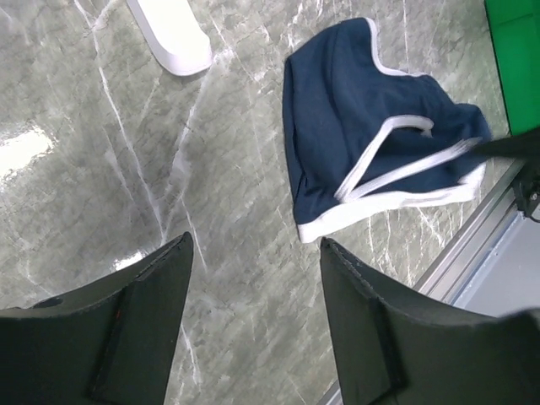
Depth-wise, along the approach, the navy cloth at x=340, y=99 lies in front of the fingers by 5.8 inches.
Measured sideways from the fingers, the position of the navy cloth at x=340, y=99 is 2.4 inches right.
